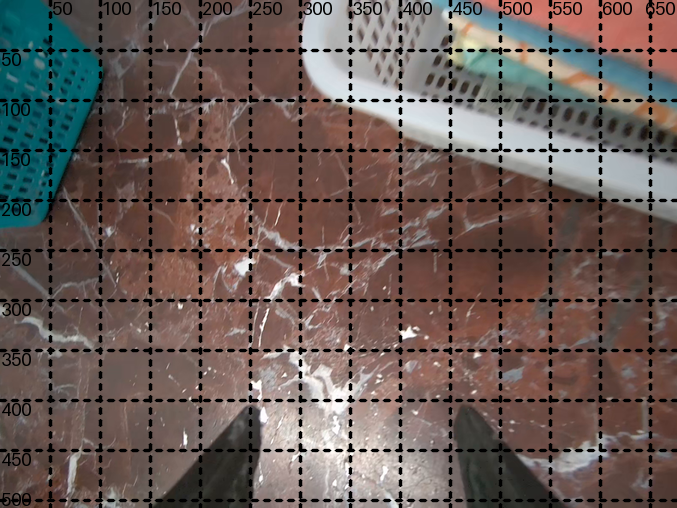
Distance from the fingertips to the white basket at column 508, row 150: 11.6 cm.
